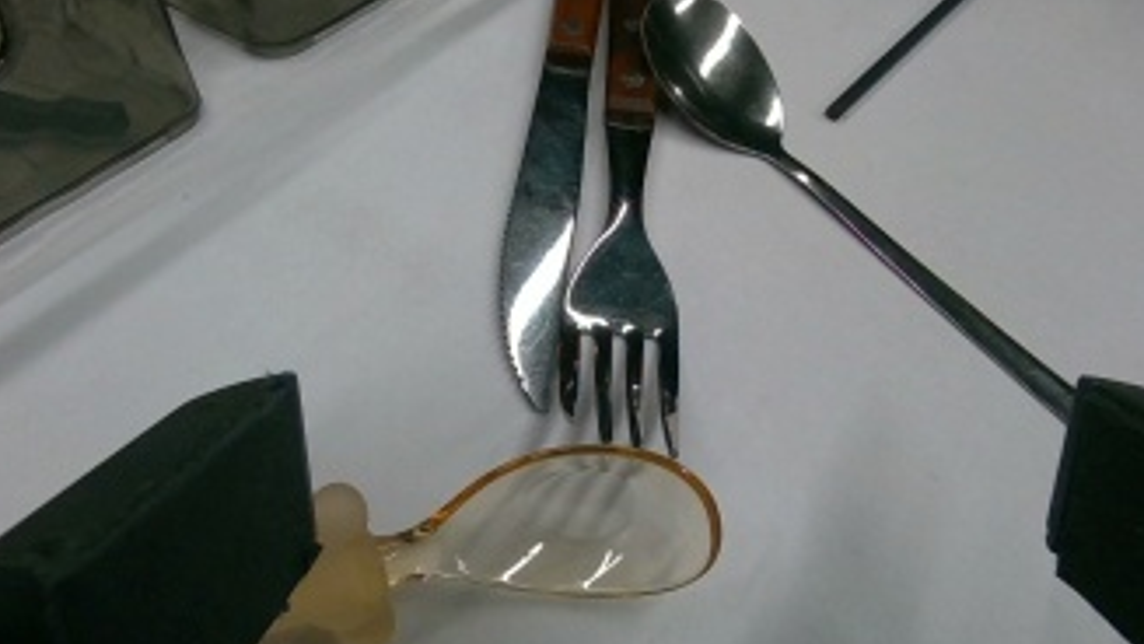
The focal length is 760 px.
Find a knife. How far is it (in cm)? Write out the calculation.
Position in the image: (547, 187)
Edge pixels: (521, 164), (580, 172)
Size in pixels = sqrt((580 - 521)^2 + (172 - 164)^2) = 60 px
Physical size ≈ 1.4 cm
Distance from the camera = focal length * physical size / size in pixels = 760 * 1.4 / 60 = 17.7 cm
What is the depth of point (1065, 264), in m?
0.184
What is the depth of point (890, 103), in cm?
21.8
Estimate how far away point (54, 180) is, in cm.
16.2
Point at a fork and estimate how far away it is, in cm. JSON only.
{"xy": [620, 292], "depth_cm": 16.1}
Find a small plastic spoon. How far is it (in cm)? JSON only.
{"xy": [589, 519], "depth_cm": 12.6}
